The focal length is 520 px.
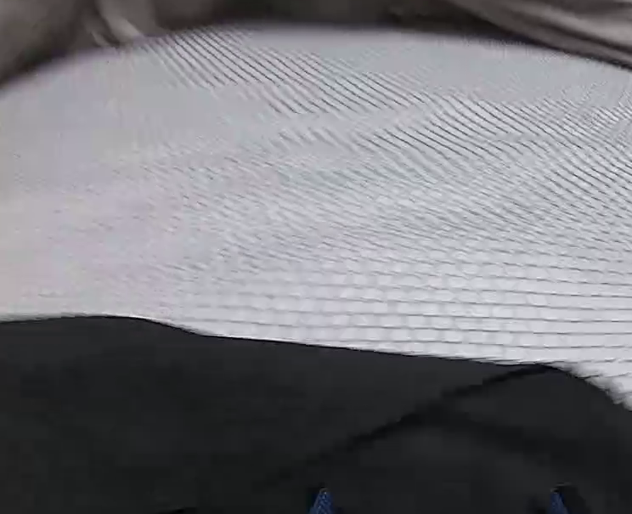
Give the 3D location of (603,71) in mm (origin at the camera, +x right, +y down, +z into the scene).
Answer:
(269, -198, 435)

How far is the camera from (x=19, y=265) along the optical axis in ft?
0.896

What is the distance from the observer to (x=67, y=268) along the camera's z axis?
0.263 meters

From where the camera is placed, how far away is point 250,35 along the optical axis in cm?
51.9

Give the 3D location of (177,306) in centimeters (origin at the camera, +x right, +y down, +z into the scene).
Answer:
(-6.3, 2.0, 22.9)

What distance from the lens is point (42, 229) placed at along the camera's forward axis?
296mm

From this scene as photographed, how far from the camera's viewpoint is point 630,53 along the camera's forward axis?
43.5 cm

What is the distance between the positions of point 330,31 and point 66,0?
0.309 metres

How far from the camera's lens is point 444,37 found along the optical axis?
48.6cm

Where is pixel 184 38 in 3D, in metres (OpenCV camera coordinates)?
(-0.155, -0.247, 0.535)

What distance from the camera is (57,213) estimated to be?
1.004 feet

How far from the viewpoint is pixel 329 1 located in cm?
52.1

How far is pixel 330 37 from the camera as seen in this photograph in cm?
49.8
